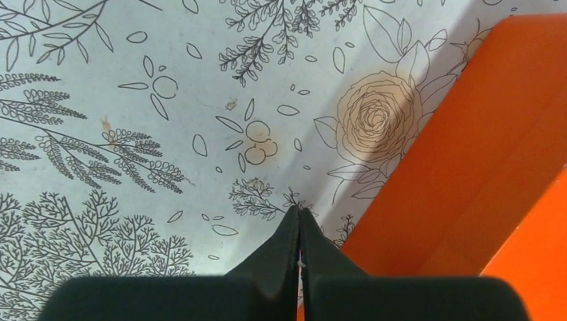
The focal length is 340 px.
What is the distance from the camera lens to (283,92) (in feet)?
0.435

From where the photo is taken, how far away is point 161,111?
0.126m

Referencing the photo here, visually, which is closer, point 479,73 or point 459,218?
point 459,218

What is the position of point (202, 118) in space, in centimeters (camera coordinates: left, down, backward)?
(3.0, -1.5, -13.0)

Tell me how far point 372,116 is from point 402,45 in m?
0.030

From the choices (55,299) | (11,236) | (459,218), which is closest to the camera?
(55,299)

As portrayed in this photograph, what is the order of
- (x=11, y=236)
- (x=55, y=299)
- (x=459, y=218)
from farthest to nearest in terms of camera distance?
(x=11, y=236) > (x=459, y=218) > (x=55, y=299)

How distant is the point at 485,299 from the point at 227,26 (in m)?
0.115

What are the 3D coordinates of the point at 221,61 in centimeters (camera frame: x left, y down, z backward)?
(2.2, -3.5, -12.5)

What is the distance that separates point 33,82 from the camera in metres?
0.116

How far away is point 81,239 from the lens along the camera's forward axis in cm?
13.6

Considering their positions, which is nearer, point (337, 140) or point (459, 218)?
point (459, 218)

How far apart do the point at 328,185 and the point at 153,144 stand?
7.3 cm

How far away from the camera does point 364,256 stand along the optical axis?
145 millimetres

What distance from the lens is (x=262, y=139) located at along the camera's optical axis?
137 mm

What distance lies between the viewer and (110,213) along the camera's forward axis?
0.135m

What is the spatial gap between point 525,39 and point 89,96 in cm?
15.6

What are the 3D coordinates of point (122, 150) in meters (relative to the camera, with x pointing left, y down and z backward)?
(0.058, -0.004, -0.128)

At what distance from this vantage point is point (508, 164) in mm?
104

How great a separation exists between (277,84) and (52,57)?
7.3cm

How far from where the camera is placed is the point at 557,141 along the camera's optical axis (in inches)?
3.69

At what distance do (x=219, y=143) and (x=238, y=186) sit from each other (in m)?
0.020
